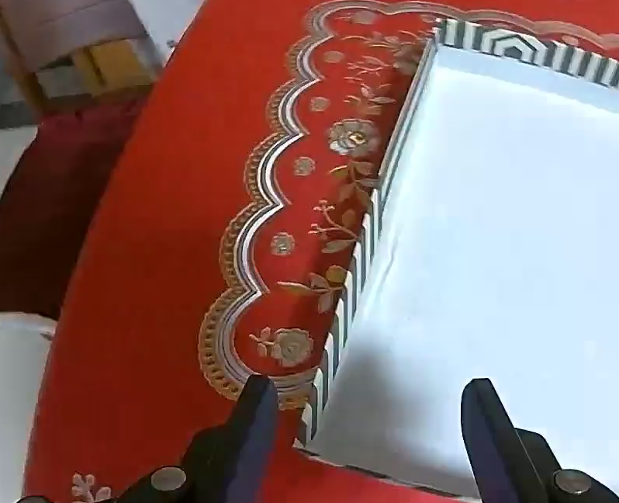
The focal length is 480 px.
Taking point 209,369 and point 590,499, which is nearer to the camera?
point 590,499

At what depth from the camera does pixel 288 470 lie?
16.3 centimetres

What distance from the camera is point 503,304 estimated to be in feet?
0.564

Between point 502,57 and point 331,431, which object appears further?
point 502,57

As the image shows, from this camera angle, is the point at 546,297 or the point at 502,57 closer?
the point at 546,297

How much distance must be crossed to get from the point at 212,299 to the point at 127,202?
8.2 cm

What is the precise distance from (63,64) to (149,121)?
67.4 cm

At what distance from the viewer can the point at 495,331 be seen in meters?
0.168

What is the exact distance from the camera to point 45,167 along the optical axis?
76.3 cm

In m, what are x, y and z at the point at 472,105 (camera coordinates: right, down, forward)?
(0.079, -0.073, 0.219)

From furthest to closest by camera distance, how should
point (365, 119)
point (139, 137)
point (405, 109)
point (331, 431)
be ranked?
1. point (139, 137)
2. point (365, 119)
3. point (405, 109)
4. point (331, 431)

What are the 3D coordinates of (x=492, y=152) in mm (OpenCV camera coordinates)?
(83, -46, 205)

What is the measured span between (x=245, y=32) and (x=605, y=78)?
22.2 cm

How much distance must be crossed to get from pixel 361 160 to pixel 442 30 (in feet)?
0.286

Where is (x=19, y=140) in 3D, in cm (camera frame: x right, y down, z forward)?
(-115.8, -44.3, 160.8)

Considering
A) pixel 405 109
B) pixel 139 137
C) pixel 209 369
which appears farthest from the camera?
pixel 139 137

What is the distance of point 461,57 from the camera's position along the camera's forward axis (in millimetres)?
230

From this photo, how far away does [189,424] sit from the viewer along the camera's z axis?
7.06 inches

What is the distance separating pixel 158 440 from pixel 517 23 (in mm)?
296

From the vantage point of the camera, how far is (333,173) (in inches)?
8.68

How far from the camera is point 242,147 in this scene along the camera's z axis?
24.2 cm

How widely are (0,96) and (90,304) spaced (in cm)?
196.1

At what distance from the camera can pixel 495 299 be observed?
17.3 cm
